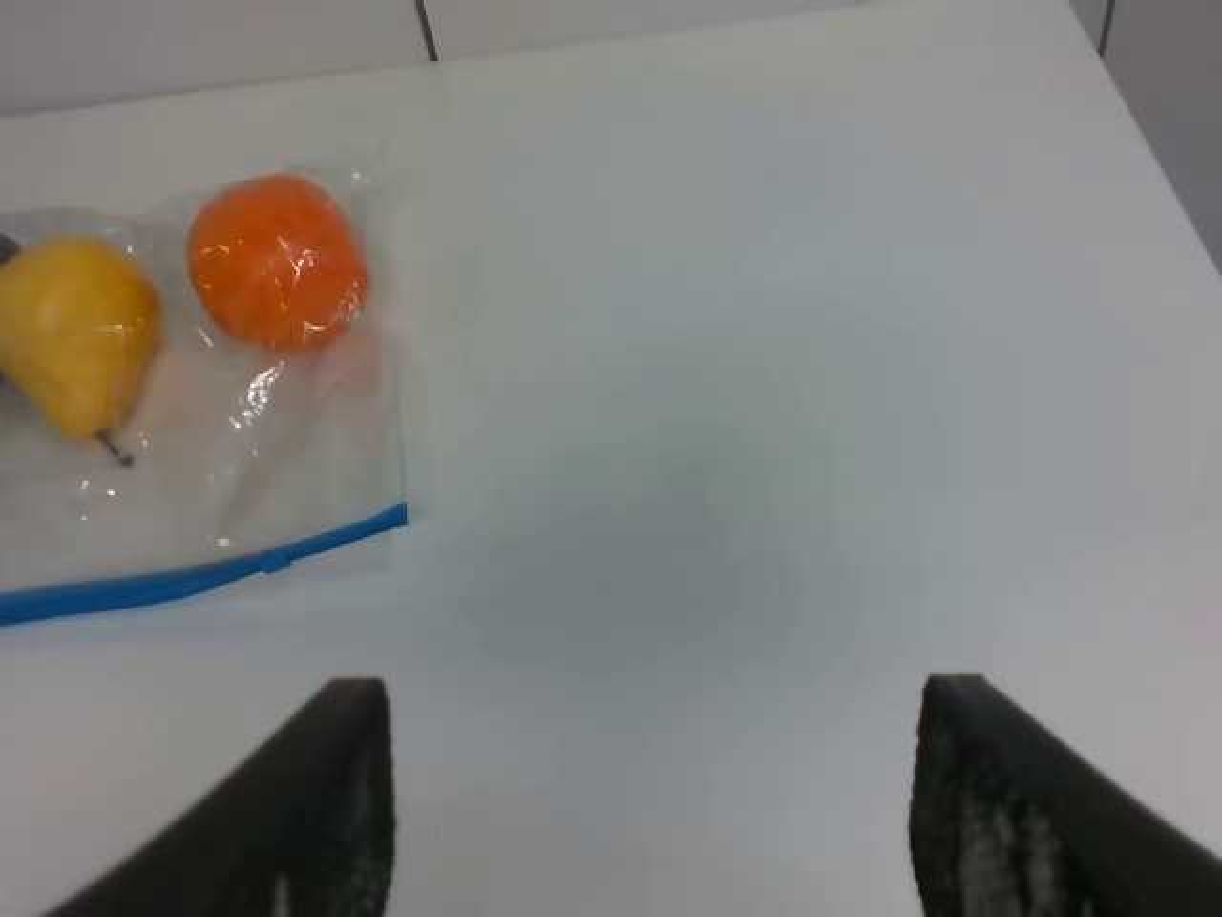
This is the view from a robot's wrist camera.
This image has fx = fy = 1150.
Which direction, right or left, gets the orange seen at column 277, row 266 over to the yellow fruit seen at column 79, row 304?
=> left
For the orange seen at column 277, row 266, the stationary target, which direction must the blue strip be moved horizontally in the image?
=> right
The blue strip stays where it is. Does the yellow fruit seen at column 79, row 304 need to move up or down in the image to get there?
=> down
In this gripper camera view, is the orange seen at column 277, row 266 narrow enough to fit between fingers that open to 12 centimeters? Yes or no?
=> Yes.
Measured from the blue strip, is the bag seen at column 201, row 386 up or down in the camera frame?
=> up
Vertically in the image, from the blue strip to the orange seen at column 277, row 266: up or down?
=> up
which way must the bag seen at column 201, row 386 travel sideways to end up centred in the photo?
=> right
